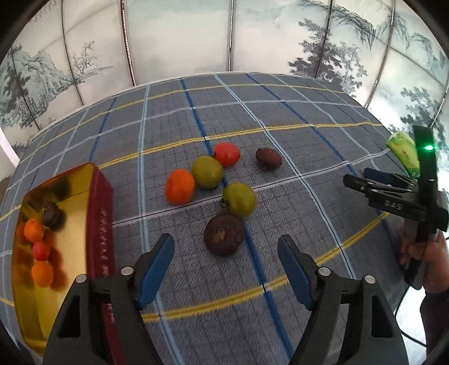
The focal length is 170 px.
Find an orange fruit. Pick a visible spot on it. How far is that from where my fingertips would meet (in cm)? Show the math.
Where the fingertips would meet: pixel (224, 235), depth ≈ 13.1 cm
Orange fruit: pixel (180, 185), depth ≈ 16.9 cm
Forward = object depth − fingertip depth = 16.9 − 13.1 = 3.8 cm
Right of the fingertips ≈ -4.5 cm
Down from the fingertips ≈ -3.9 cm
Total distance = √(forward² + right² + down²) = √(3.8² + (-4.5)² + (-3.9)²) = 7.1 cm
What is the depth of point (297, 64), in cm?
68.4
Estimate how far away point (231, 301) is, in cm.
13.3
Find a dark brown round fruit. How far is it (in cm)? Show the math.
Pixel: (225, 231)
Edges: (216, 254), (232, 215)
Span in the image = √((232 − 216)² + (254 − 215)²) = 42 px
Real span ≈ 3.8 cm
Distance = focal length × real span / span in the image = 170 × 3.8 / 42 = 15.4 cm
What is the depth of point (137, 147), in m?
0.24
